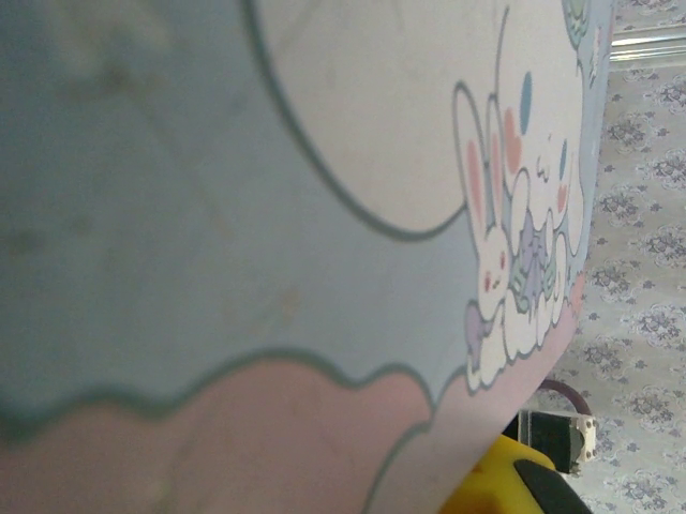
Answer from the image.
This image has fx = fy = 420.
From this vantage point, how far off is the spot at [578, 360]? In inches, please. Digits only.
24.8
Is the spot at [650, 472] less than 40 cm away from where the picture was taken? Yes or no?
no
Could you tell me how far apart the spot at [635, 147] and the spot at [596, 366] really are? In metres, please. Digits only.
0.341
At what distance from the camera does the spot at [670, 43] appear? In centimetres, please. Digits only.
62.1
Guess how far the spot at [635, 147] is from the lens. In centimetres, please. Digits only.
64.1
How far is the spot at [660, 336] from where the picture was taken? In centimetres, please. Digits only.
59.1
